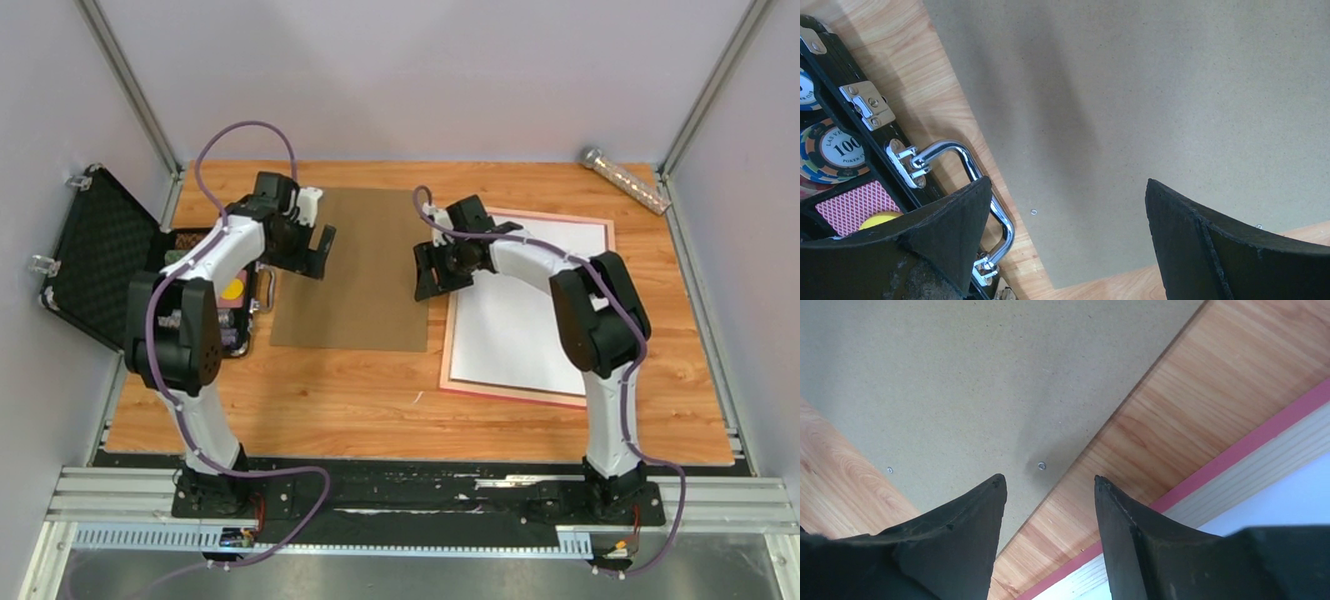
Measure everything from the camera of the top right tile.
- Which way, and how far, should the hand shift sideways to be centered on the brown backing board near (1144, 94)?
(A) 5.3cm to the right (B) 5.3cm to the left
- (A)
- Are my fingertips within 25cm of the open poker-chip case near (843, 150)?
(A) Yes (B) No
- (A)
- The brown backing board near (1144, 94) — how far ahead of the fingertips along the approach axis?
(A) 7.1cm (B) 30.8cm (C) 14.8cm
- (A)
